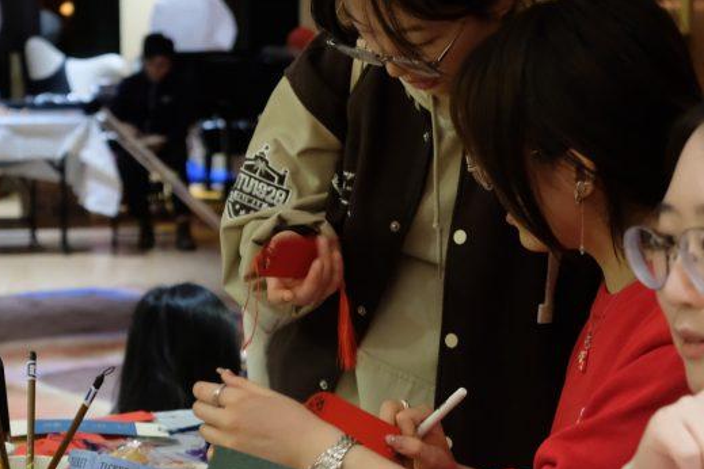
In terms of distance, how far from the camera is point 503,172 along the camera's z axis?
1.61m

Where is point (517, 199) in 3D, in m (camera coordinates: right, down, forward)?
(0.16, -0.03, 1.62)

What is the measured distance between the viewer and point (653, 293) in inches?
62.8

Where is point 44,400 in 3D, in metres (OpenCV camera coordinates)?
(-1.05, 0.57, 5.75)

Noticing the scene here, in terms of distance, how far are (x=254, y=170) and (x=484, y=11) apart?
47 centimetres

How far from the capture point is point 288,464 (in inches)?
62.9

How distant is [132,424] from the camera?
2.52m

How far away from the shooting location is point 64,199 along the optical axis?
9.87 metres

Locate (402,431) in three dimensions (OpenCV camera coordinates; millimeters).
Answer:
(53, 207, 1775)

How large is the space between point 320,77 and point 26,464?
669 millimetres

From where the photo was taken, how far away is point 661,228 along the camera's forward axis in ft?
4.13

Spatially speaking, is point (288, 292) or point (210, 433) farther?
point (288, 292)

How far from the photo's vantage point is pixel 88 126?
30.4ft

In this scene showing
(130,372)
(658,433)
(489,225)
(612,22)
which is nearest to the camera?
(658,433)

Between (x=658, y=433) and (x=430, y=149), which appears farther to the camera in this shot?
(x=430, y=149)

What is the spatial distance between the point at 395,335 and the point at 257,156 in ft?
1.04

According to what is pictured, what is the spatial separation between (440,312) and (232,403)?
56cm

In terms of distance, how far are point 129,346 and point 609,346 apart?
2.17m

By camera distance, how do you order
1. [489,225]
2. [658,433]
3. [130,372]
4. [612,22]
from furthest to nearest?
[130,372] → [489,225] → [612,22] → [658,433]

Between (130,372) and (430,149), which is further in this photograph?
(130,372)

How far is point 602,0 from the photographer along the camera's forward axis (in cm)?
161

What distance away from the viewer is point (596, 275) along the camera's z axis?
2.00 meters

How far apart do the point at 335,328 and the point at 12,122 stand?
7253mm
